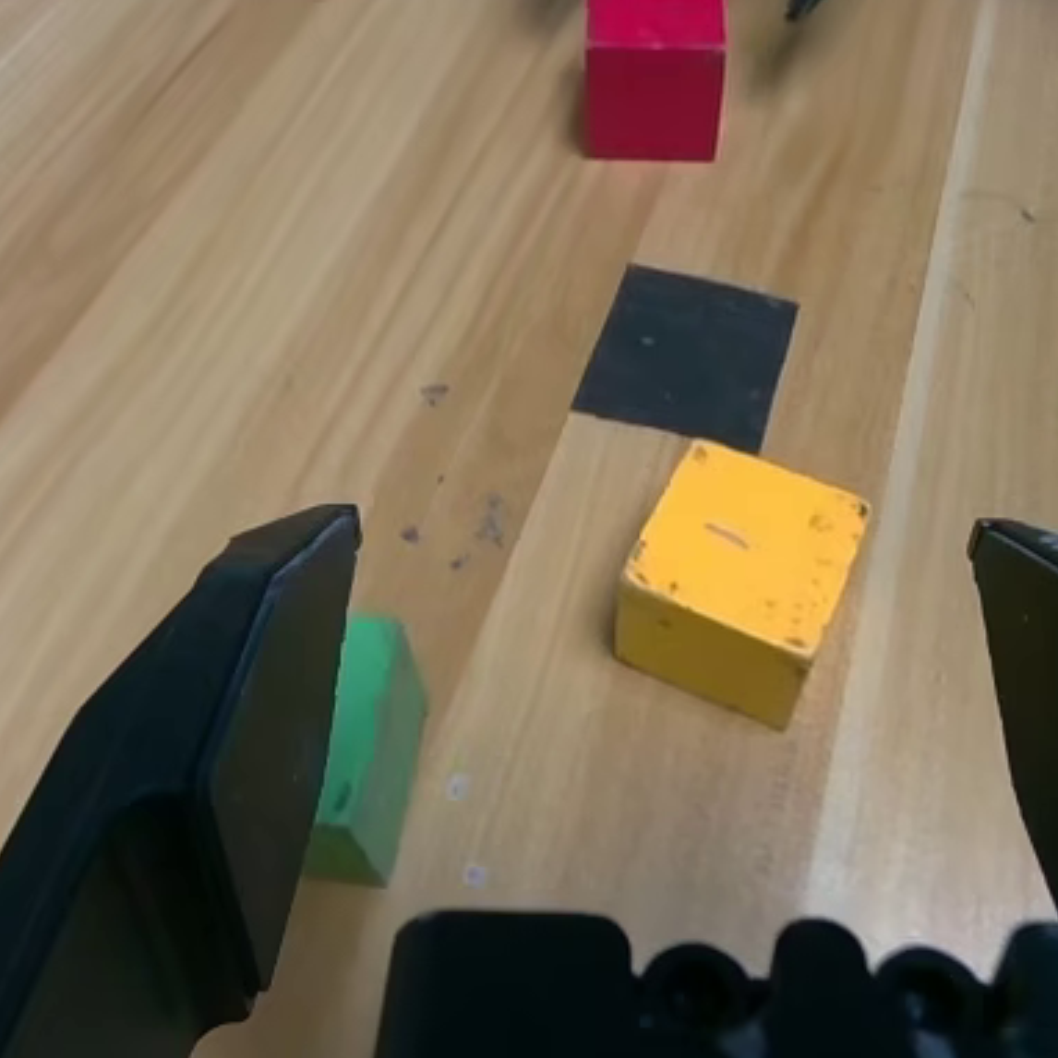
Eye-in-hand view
Does the yellow block at pixel 735,577 fit in 0.071 m of space side to side?
[A] Yes
[B] No
[A]
Could you work out the distance between the yellow block at pixel 735,577 and the red block at pixel 655,45?
[A] 0.108 m
[B] 0.165 m
[B]
